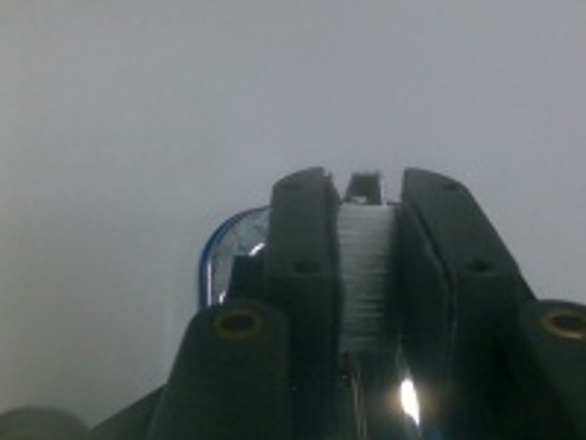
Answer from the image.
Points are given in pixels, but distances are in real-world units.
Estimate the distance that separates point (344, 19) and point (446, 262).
121 mm
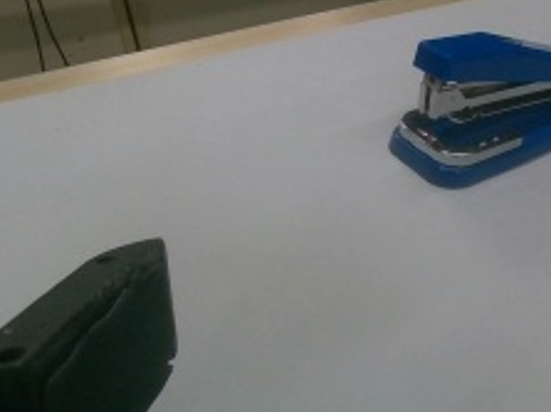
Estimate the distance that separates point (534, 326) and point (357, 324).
65 mm
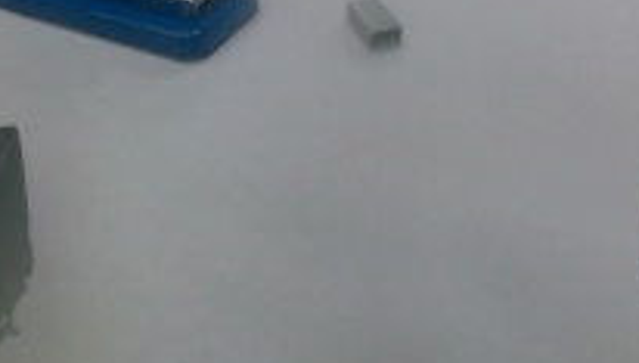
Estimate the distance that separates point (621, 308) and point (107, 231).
135 mm
